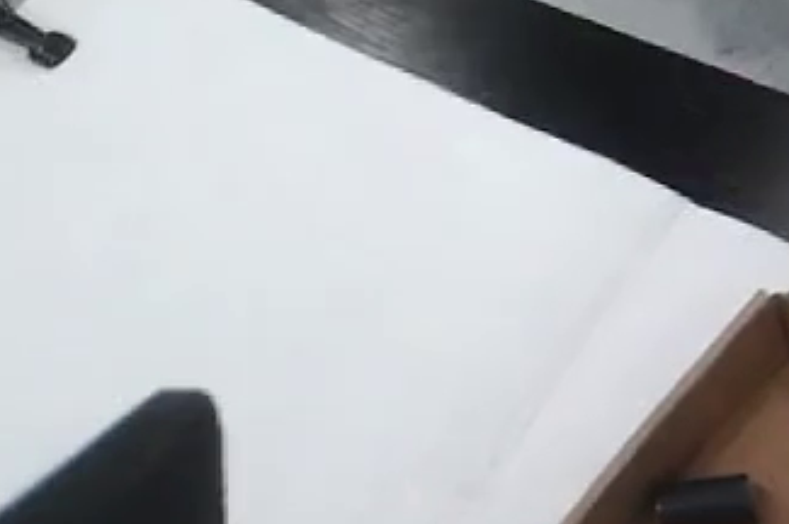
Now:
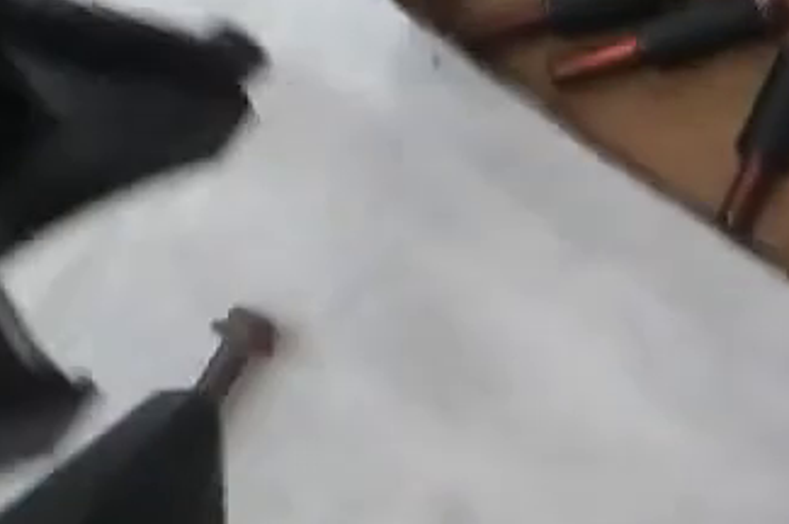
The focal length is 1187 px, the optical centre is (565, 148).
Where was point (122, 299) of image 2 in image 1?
out of view
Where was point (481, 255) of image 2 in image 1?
out of view
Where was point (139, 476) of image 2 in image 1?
on the gripper
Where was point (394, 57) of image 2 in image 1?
out of view
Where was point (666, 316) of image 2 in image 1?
out of view
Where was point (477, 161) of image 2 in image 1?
out of view
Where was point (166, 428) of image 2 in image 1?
on the gripper
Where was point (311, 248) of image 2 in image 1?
out of view
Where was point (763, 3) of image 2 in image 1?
out of view
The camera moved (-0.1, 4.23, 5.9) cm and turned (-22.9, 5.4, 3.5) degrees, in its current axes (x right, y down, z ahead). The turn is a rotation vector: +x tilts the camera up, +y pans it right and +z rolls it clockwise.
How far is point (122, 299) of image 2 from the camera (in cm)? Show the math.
In image 1: out of view, so can't triangulate
Estimated depth ≈ 37.4 cm
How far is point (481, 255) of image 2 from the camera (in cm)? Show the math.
In image 1: out of view, so can't triangulate
Estimated depth ≈ 36.1 cm
